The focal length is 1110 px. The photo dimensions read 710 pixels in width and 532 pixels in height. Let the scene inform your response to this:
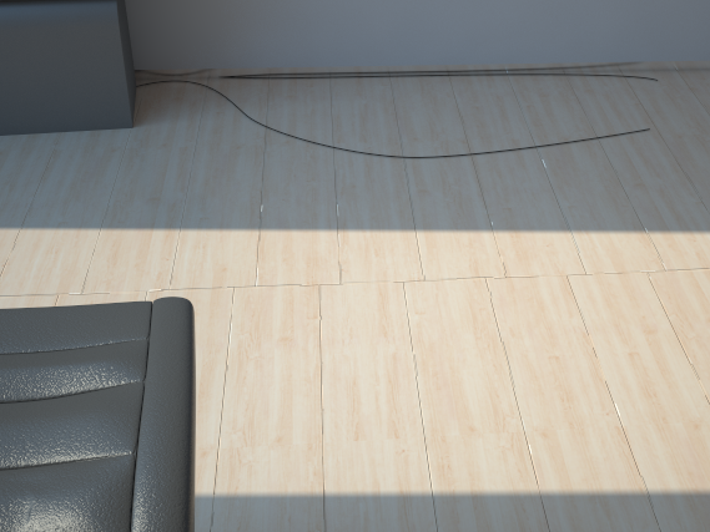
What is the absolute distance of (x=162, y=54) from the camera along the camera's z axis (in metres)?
4.61

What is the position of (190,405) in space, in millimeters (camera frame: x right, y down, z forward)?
(-253, 217, 1745)

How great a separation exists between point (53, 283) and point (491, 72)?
2167 millimetres

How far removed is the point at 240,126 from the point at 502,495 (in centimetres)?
216

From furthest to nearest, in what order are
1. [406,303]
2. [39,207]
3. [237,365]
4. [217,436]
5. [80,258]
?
[39,207] → [80,258] → [406,303] → [237,365] → [217,436]

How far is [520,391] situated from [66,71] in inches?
86.4

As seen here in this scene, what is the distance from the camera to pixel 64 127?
4.23m

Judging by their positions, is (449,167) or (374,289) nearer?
(374,289)

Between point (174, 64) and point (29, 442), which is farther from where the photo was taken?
point (174, 64)

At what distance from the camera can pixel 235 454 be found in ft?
8.85

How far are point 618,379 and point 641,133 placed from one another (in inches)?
61.5

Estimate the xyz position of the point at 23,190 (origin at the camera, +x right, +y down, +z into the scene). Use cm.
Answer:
(-111, -26, 386)

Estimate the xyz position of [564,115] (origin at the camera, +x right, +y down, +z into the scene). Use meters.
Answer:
(0.83, -0.60, 4.32)

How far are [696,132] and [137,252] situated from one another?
2.15 metres

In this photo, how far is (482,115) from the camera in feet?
14.2

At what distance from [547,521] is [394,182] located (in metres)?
1.67

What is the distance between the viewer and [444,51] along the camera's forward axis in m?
4.64

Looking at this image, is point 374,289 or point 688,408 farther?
point 374,289

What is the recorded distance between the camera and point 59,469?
5.42 ft

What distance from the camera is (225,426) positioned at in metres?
2.78

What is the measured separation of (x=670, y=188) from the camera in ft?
12.4

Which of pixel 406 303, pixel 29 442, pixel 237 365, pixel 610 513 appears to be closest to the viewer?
pixel 29 442

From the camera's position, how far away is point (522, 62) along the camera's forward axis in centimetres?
467
